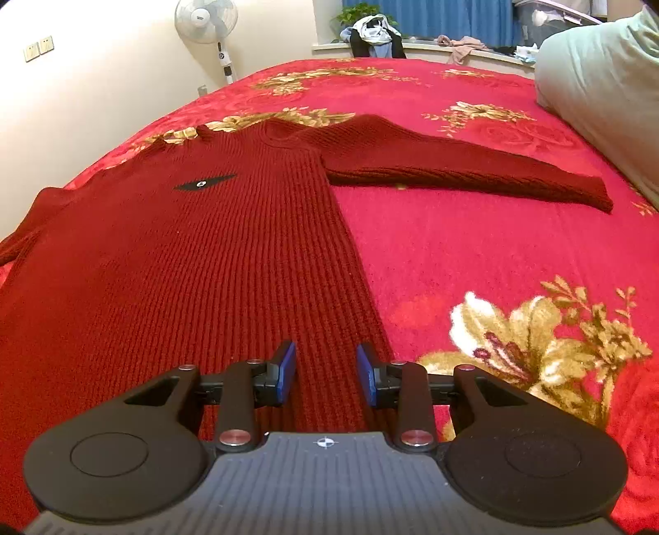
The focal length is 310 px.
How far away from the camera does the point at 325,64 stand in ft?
3.454

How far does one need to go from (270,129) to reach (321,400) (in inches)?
15.35

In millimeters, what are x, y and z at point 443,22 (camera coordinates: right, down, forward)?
(858, -1861, 1562)

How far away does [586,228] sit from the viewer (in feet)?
0.817

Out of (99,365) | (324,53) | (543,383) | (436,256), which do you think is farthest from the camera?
(324,53)

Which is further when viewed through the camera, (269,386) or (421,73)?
(421,73)

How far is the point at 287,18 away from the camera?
143.3 cm

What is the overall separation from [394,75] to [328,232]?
0.840 m

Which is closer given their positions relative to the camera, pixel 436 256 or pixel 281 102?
pixel 436 256

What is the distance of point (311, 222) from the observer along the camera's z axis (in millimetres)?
251

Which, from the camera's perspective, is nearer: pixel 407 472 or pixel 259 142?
pixel 407 472

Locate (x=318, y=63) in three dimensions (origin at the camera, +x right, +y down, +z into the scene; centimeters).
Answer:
(-3.5, -92.1, 110.8)

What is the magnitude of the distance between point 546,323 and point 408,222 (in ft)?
0.480

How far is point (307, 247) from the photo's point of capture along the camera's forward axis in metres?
0.233

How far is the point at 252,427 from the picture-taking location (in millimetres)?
61

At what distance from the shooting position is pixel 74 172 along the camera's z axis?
1.104 meters

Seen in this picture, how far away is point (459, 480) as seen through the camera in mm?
43

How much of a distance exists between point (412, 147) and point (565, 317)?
0.267 metres

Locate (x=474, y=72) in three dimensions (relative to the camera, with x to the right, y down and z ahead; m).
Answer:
(0.583, -0.802, 0.917)

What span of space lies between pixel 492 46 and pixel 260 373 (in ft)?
8.179

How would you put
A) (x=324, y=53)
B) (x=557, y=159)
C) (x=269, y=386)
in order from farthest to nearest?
1. (x=324, y=53)
2. (x=557, y=159)
3. (x=269, y=386)

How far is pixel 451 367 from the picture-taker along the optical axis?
16.6cm

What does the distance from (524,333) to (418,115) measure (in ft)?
1.542
